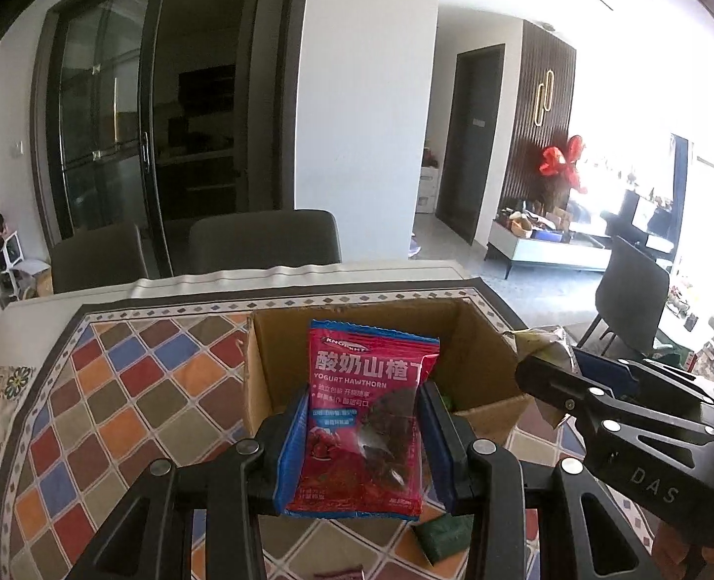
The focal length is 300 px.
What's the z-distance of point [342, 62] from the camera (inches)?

40.4 in

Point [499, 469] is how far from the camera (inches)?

2.4 in

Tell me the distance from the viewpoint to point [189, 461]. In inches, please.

10.6 in

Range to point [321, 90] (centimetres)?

108.3 cm

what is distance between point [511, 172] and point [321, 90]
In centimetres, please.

183.6 cm

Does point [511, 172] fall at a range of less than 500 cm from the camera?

yes

